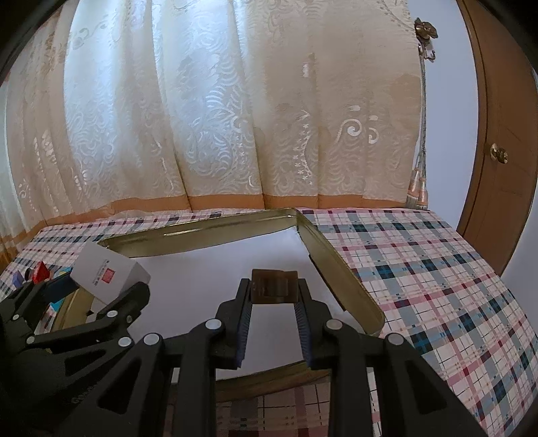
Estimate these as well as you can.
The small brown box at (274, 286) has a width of 25 millimetres.
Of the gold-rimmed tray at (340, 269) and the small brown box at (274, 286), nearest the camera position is the small brown box.
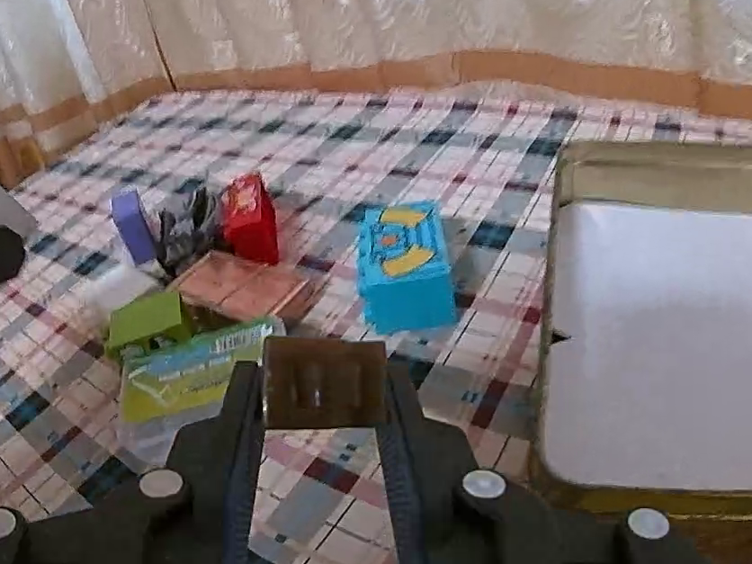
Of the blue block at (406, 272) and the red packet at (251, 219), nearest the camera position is the blue block.
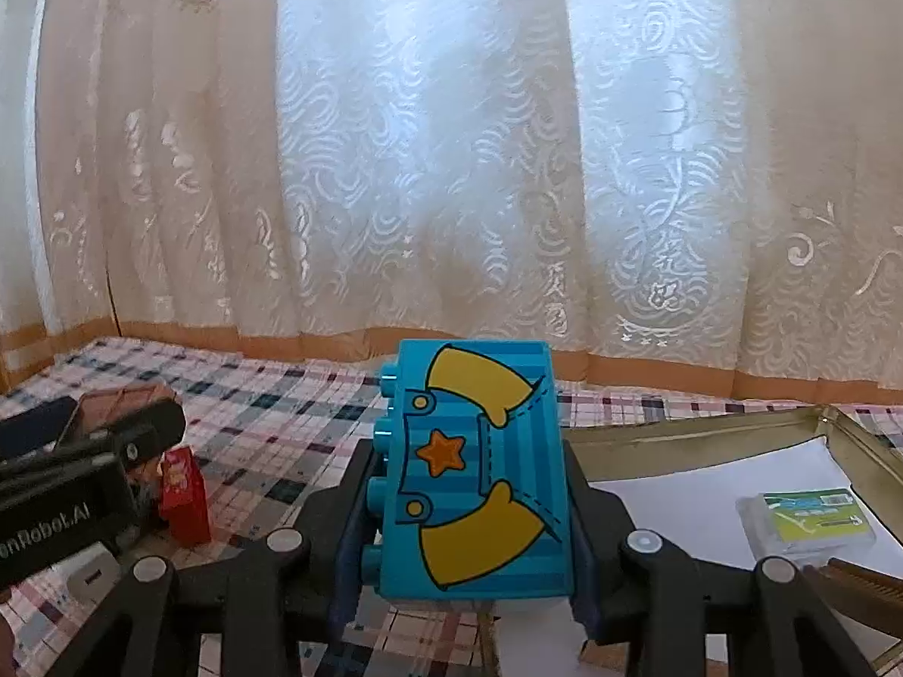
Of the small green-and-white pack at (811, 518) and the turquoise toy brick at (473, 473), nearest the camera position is the turquoise toy brick.
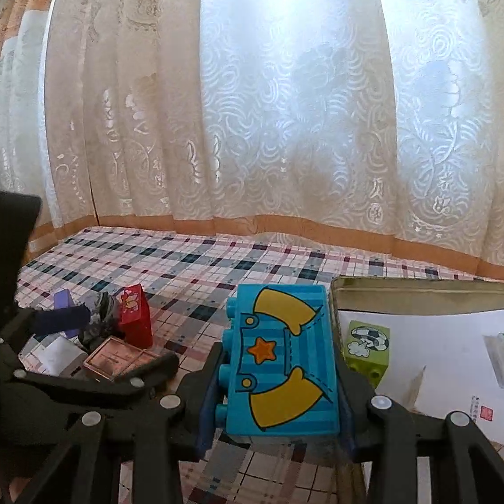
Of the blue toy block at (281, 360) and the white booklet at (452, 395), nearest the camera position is the blue toy block.
